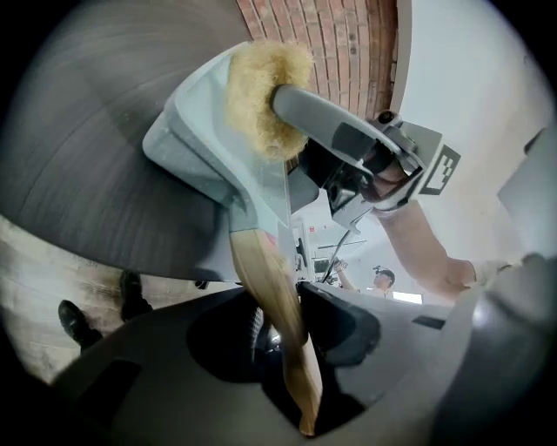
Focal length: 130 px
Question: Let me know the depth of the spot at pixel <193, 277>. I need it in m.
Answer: roughly 0.066 meters

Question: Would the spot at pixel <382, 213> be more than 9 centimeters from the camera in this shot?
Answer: yes

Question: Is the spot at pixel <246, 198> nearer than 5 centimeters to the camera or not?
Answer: no

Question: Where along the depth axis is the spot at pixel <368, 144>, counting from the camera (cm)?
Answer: roughly 7.4 centimeters

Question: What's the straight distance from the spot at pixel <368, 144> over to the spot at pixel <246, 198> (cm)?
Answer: roughly 9.1 centimeters

